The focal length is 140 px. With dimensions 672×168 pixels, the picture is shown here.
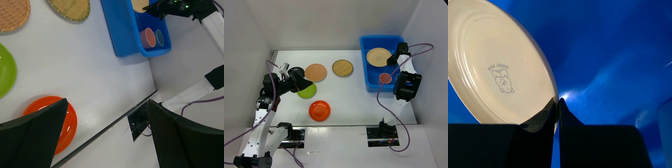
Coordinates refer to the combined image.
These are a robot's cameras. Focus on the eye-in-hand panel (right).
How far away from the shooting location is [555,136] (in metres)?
0.043

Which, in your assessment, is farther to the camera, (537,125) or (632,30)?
(632,30)

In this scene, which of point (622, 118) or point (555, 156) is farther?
point (622, 118)

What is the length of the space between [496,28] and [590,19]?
4.97 inches

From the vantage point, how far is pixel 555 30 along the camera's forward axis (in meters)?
0.223

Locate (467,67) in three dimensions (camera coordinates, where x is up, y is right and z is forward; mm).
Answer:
(23, -141, 201)

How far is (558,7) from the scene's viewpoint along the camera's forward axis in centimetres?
20.8

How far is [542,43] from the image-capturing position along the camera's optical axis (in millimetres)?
239

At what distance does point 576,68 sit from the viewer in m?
0.233

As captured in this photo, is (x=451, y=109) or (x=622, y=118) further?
(x=451, y=109)

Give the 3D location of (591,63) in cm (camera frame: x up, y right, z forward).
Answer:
(3.1, 4.5, 22.0)

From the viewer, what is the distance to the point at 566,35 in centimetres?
21.9

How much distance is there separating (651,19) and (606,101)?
13.4cm

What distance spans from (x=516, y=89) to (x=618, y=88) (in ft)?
0.504

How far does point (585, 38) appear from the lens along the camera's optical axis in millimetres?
209

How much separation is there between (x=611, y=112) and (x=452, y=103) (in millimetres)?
474

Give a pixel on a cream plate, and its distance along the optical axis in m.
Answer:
(500, 66), 0.175 m

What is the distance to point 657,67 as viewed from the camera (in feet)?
0.609
